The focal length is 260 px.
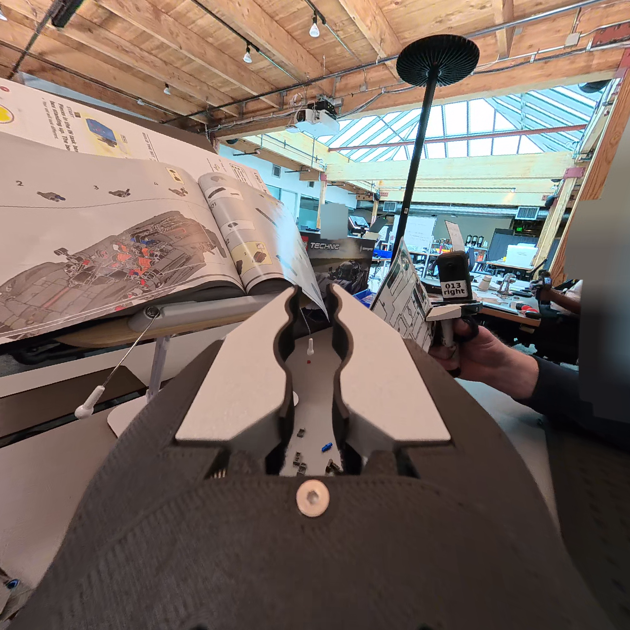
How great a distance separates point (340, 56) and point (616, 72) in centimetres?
321.5

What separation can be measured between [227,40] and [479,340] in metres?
5.416

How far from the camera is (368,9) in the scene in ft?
9.475

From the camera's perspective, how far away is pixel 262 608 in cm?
3.8

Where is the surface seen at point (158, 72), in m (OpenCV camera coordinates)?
(-2.583, -4.011, 4.375)

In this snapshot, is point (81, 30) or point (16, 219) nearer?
point (16, 219)

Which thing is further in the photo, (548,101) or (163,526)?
(548,101)

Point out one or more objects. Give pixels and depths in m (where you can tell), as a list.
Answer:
- blue pin [326, 447]: 0.339 m
- white stand [160, 368]: 0.306 m
- open instruction booklet [112, 235]: 0.244 m
- loose booklet page [306, 272]

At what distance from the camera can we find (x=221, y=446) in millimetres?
62

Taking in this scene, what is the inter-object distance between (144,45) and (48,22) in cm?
110.7

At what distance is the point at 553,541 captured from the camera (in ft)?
0.155

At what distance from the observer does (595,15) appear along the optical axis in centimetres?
270.0

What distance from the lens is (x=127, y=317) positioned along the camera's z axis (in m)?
0.241

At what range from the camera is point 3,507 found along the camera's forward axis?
0.234 meters

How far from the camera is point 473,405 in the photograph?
7.1 centimetres

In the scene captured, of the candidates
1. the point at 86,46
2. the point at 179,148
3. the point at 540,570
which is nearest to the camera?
the point at 540,570

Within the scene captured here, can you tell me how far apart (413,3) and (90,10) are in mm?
4137

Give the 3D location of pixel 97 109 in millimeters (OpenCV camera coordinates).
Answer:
(-273, -258, 332)
